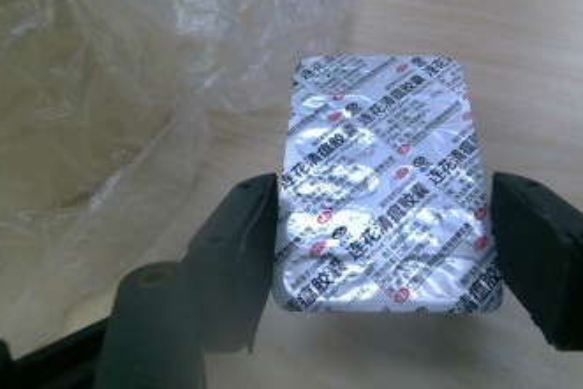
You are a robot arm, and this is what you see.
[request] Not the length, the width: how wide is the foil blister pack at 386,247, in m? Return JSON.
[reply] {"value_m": 0.052}
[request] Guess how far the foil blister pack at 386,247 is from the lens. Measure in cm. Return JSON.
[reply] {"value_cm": 9.0}
